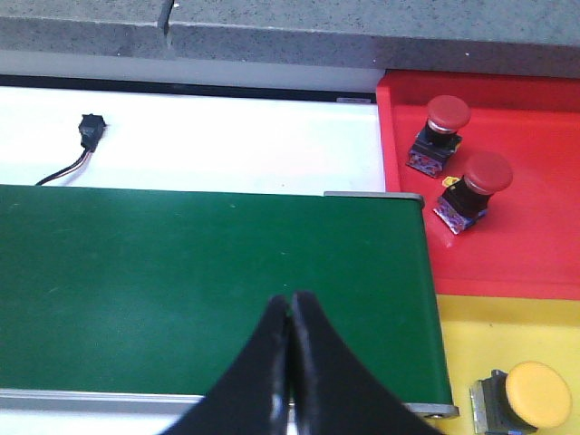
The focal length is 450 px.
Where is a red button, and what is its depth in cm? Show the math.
Pixel: (448, 111)
Edges: (428, 113), (469, 113)
Size in pixels = 469 - 428 = 41 px
Physical size ~ 3.5 cm
Distance from the camera = focal length * physical size / size in pixels = 450 * 3.5 / 41 = 38.4 cm
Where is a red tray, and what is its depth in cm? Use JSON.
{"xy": [520, 253], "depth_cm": 39.8}
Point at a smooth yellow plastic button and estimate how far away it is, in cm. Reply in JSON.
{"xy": [538, 393], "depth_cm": 26.6}
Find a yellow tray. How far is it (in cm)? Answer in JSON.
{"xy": [490, 333], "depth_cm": 36.2}
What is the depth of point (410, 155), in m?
0.437
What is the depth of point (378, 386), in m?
0.072
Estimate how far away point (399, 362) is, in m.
0.283
